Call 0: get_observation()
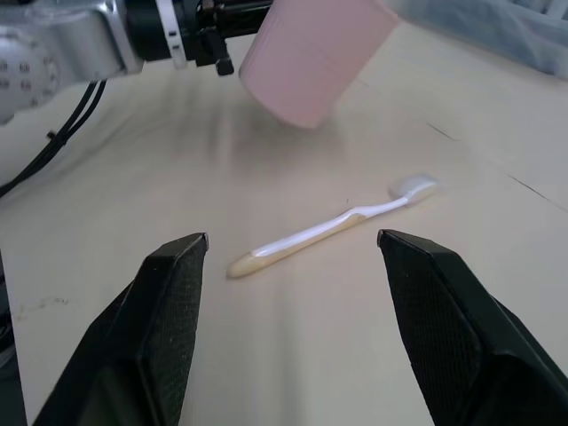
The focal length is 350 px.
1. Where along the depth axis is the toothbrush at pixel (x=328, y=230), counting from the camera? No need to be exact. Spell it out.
Twenty-six centimetres
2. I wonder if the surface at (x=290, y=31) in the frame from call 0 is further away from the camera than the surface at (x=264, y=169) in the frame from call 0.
No
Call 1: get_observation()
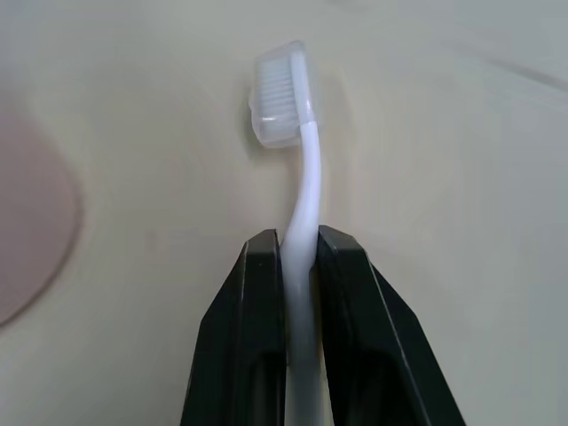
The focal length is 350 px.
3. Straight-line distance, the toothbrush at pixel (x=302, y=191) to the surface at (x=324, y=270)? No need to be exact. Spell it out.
Three centimetres
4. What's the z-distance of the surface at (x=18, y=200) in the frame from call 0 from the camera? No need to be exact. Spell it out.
Twenty-nine centimetres
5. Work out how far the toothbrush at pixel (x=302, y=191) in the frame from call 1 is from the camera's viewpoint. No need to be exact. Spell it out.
Ten centimetres
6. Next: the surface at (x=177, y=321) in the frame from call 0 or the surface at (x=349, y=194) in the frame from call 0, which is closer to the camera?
The surface at (x=177, y=321) in the frame from call 0
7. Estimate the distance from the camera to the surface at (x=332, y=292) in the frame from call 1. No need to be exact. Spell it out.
Seven centimetres
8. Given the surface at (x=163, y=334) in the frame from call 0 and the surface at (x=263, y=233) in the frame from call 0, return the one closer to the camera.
The surface at (x=163, y=334) in the frame from call 0
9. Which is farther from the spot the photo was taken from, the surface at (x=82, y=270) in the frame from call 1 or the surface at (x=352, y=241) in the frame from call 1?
The surface at (x=82, y=270) in the frame from call 1
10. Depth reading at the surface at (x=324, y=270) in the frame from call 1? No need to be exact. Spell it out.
Eight centimetres
